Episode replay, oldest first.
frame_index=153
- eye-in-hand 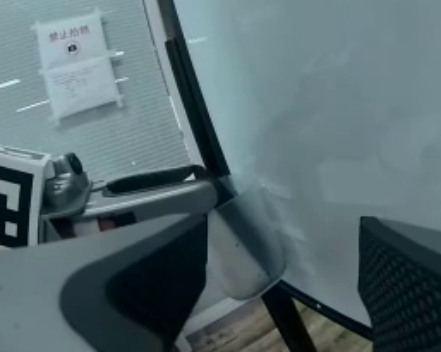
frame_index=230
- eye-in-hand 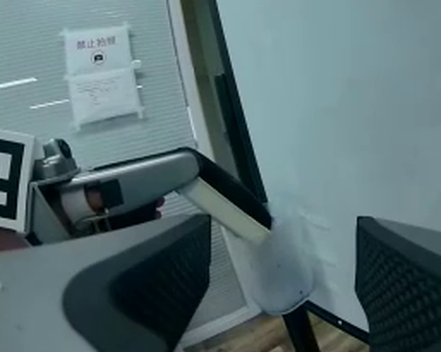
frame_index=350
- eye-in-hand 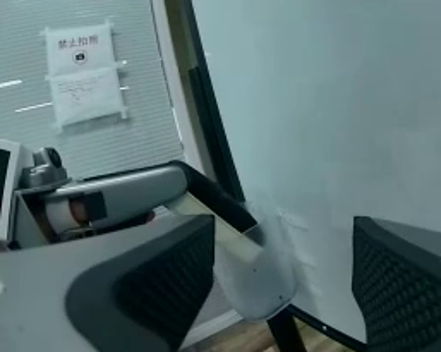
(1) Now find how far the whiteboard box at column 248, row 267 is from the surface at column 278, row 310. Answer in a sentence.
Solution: They're about 58 millimeters apart.
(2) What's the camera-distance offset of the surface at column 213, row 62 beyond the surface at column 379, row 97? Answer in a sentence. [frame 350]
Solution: The gap is 154 millimeters.
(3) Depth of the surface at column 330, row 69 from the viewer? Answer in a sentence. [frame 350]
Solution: I'd say 138 millimeters.
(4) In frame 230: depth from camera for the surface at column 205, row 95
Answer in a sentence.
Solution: It's about 1353 millimeters away.
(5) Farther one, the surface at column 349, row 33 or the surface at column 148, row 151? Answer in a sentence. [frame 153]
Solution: The farther one is the surface at column 148, row 151.
